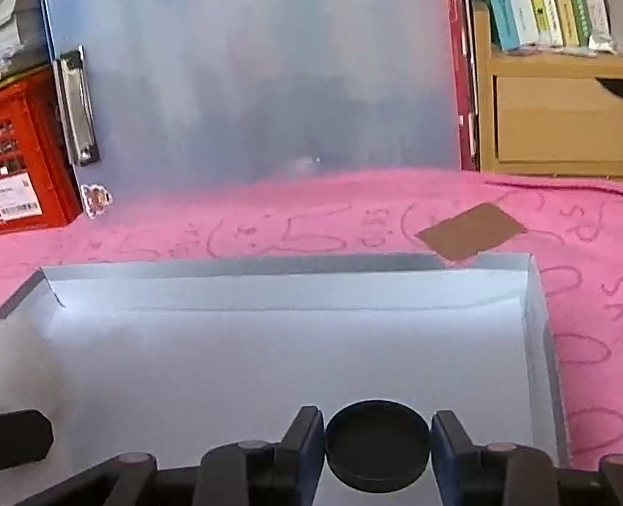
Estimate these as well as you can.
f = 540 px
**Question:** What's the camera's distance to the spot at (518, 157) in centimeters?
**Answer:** 39.6

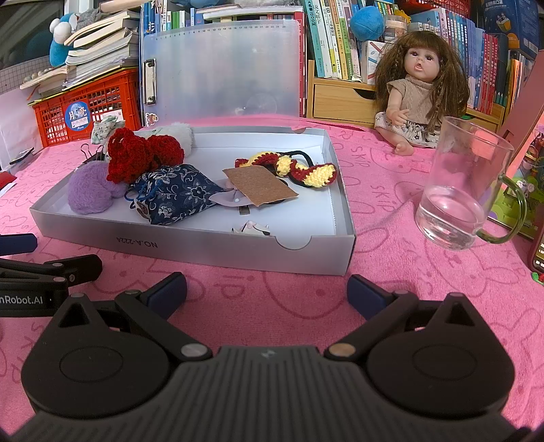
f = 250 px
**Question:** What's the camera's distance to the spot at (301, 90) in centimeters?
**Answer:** 44.6

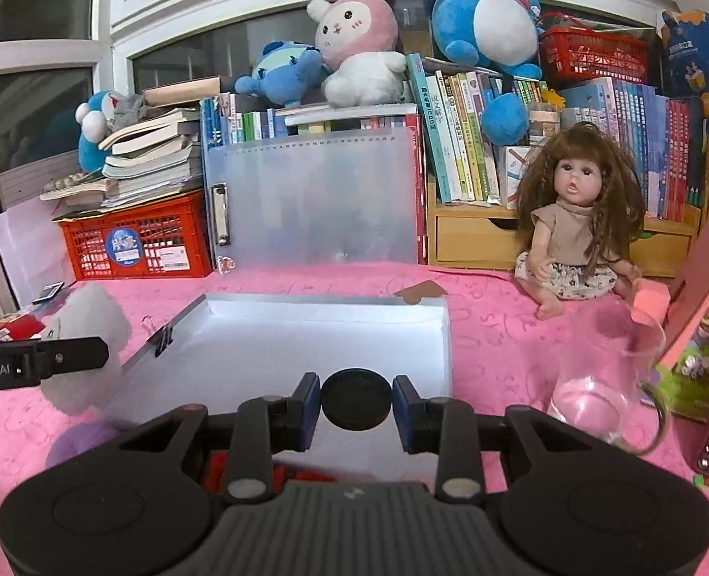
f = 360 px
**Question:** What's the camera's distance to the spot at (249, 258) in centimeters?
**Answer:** 57.0

